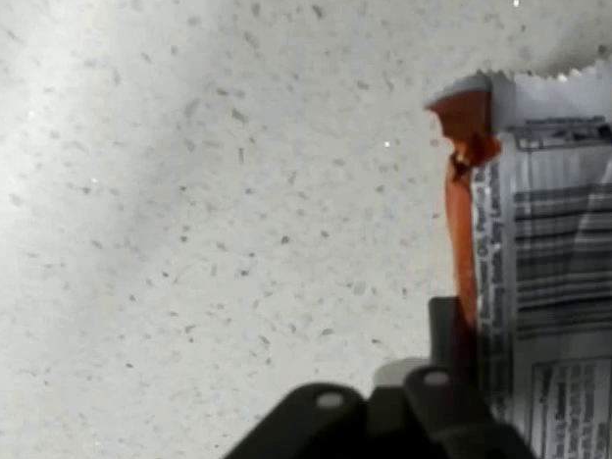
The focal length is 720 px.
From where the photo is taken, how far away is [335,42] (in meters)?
0.17

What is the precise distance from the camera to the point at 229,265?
0.689ft

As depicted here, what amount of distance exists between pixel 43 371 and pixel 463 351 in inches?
6.31

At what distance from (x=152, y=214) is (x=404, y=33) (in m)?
0.09

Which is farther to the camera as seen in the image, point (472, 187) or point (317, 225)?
point (317, 225)

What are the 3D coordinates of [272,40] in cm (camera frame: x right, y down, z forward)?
(-0.7, -4.5, 17.7)

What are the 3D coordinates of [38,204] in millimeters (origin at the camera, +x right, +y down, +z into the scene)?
(-74, -7, 217)

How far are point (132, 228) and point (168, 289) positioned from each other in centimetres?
2.1

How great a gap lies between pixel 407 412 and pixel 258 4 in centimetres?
10.2

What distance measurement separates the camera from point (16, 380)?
25.3cm

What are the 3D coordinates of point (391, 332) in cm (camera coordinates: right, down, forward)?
(2.5, 3.0, 20.8)

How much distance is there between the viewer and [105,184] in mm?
208

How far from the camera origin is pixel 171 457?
0.833 ft

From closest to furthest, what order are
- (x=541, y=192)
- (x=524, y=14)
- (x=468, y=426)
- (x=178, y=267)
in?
(x=468, y=426)
(x=541, y=192)
(x=524, y=14)
(x=178, y=267)

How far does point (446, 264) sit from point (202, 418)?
0.335 feet

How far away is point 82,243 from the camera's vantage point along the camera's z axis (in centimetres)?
21.9

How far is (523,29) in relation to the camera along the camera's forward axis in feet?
0.53

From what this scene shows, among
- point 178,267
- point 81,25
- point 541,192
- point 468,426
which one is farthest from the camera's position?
point 178,267

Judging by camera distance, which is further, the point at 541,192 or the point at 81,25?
the point at 81,25

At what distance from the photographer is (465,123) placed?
0.14 m

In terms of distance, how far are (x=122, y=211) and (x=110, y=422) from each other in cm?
8.4

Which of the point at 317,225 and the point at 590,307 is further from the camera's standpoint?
the point at 317,225

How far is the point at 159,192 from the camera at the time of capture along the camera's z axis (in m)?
0.20
